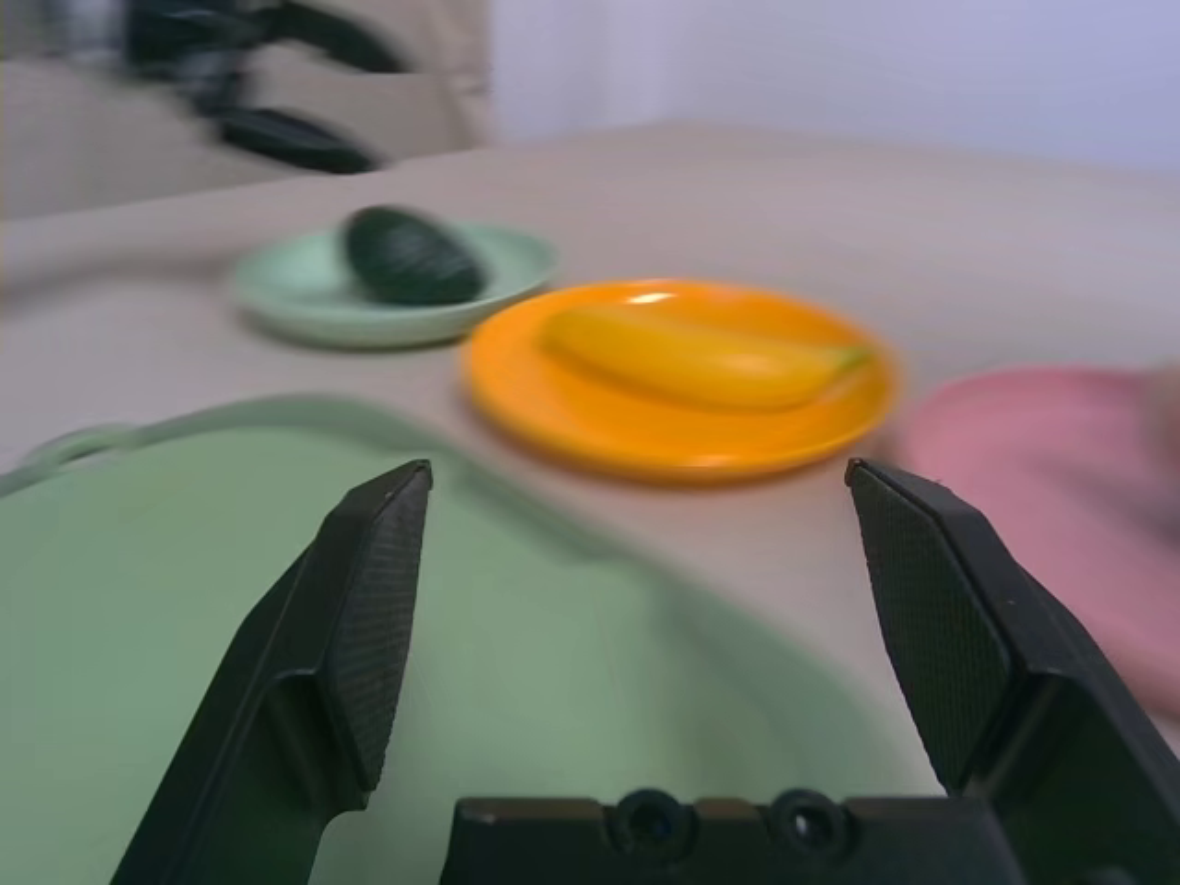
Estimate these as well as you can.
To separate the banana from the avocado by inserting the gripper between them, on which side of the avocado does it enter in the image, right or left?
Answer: Right
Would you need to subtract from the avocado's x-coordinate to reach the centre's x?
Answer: No
